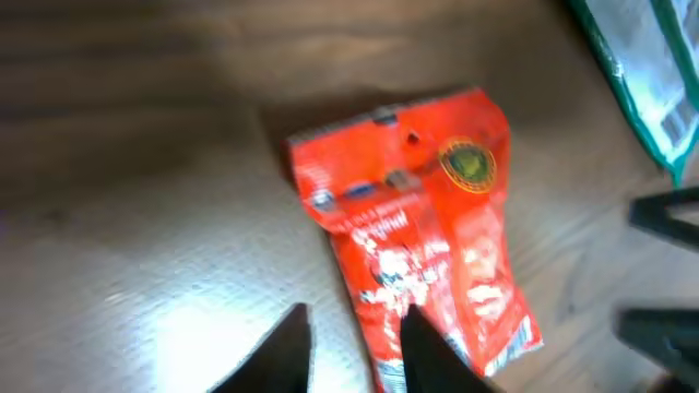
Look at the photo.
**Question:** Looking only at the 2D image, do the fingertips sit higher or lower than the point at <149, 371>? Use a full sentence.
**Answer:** The fingertips are higher in the 2D image.

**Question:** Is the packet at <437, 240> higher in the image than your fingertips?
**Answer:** Yes.

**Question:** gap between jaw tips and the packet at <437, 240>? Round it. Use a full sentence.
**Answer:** The distance separating the packet at <437, 240> from the fingertips is 3 in.

